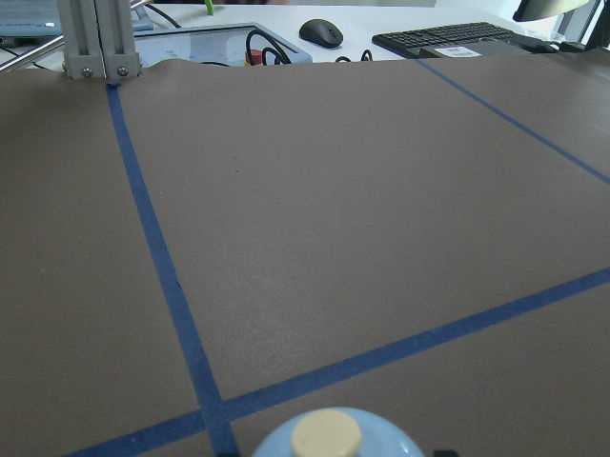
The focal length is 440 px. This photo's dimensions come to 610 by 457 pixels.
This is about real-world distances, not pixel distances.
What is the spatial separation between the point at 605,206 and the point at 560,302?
0.150m

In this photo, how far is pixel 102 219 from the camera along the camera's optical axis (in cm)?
28.7

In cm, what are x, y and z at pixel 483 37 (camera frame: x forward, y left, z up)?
(103.2, -41.8, 45.1)

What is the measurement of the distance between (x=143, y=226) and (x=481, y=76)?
49.6 centimetres

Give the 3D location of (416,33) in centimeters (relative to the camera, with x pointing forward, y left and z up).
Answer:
(98.0, -24.6, 43.7)

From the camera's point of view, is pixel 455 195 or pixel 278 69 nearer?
pixel 455 195

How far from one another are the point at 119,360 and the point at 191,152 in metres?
0.196

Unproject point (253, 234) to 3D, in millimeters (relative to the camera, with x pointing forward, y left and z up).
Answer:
(293, 34, -3)

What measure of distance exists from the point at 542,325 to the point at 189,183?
0.253 meters

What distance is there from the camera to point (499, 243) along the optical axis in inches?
12.49

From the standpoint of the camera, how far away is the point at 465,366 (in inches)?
9.12

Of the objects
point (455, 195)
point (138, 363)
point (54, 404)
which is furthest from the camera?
point (455, 195)

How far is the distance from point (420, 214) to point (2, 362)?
0.889 feet

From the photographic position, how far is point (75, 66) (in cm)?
41.9

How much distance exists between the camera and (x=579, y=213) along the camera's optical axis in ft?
1.180

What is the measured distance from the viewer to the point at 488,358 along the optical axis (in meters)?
0.237

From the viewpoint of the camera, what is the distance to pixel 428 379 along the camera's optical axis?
223 millimetres

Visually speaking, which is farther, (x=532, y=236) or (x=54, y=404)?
(x=532, y=236)

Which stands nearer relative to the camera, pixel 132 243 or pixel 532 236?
pixel 132 243

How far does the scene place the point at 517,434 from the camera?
205 mm

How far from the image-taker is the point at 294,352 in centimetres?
22.5

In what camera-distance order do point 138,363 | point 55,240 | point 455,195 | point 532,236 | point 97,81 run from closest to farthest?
point 138,363, point 55,240, point 532,236, point 455,195, point 97,81

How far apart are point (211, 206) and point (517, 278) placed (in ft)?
0.694
